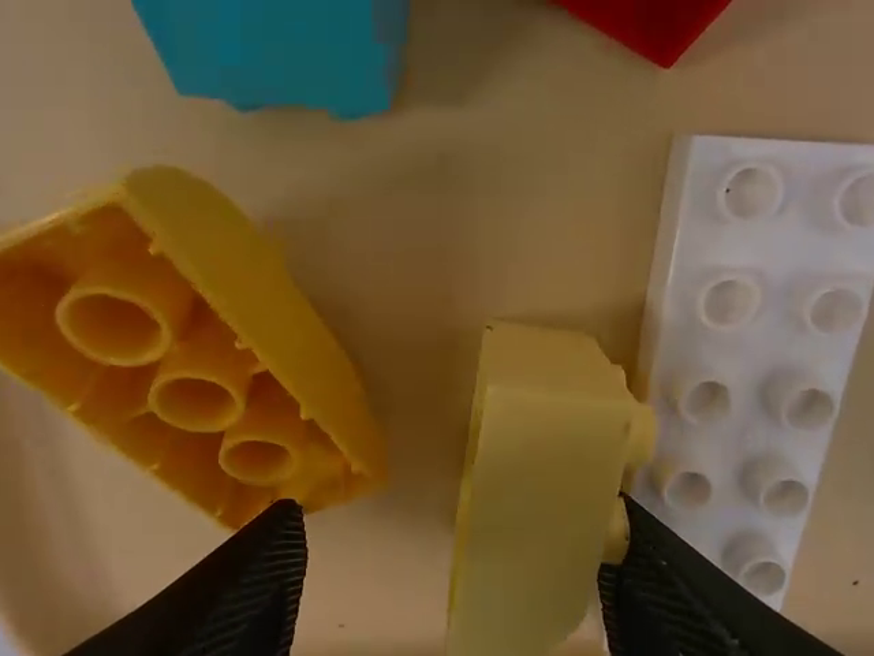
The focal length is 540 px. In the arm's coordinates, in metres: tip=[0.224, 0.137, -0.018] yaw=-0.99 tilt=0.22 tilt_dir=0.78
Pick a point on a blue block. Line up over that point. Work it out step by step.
Blue block: at (329, 55)
Spot straight below the gripper: (451, 526)
Offset right in the picture: about -0.016 m
Offset up in the picture: about 0.075 m
Picture right, in the arm's axes = (cos(yaw), sin(yaw)) = (cos(-0.99), sin(-0.99)) = (0.549, -0.836)
Picture up, in the arm's axes = (-sin(yaw), cos(yaw)) = (0.836, 0.549)
Move = offset right * picture right + offset up * picture up = -0.016 * (0.549, -0.836) + 0.075 * (0.836, 0.549) = (0.054, 0.055) m
Goal = tip + move = (0.224, 0.137) + (0.054, 0.055) = (0.278, 0.192) m
Length of the move = sqrt(0.054^2 + 0.055^2) = 0.077 m
Lined up before moving (within 0.02 m)? 0.077 >= 0.02, so no
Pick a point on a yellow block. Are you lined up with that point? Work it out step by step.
Yellow block: at (150, 304)
Spot straight below the gripper: (451, 526)
Offset right in the picture: about -0.038 m
Offset up in the picture: about 0.043 m
Picture right, in the arm's axes = (cos(yaw), sin(yaw)) = (cos(-0.99), sin(-0.99)) = (0.549, -0.836)
Picture up, in the arm's axes = (-sin(yaw), cos(yaw)) = (0.836, 0.549)
Move = offset right * picture right + offset up * picture up = -0.038 * (0.549, -0.836) + 0.043 * (0.836, 0.549) = (0.015, 0.055) m
Goal = tip + move = (0.224, 0.137) + (0.015, 0.055) = (0.239, 0.192) m
Length of the move = sqrt(0.015^2 + 0.055^2) = 0.057 m
Lined up (within 0.02 m)? 0.057 >= 0.02, so no
